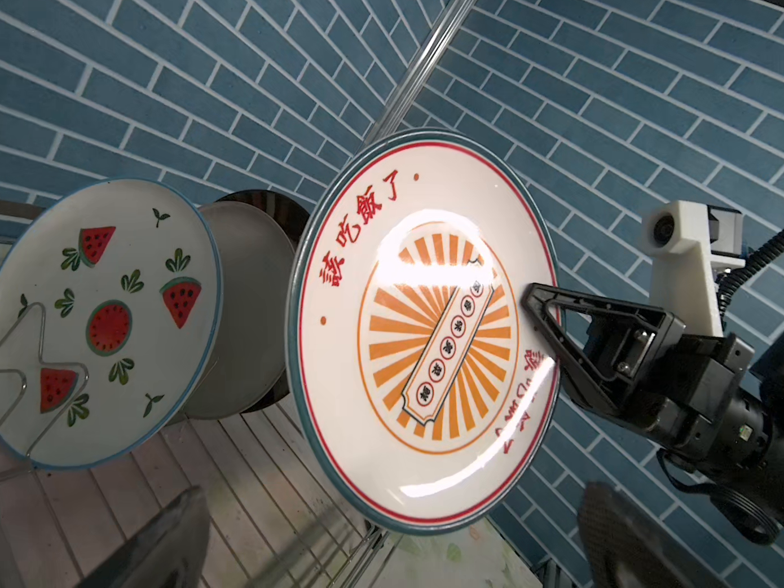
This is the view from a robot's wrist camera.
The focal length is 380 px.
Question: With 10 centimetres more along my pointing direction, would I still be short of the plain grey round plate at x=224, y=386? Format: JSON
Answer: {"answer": true}

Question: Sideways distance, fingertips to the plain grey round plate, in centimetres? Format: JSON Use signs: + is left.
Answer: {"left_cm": 15.8}

